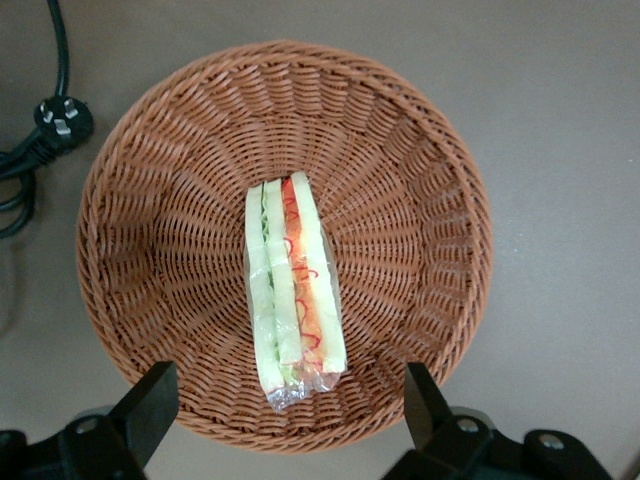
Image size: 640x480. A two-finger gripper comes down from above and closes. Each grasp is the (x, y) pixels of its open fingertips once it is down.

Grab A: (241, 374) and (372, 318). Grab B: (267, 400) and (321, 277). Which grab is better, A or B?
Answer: A

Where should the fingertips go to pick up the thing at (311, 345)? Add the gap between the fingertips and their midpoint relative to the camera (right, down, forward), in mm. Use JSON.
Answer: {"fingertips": [[239, 322], [351, 302]], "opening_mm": 69, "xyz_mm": [-17, 41, 235]}

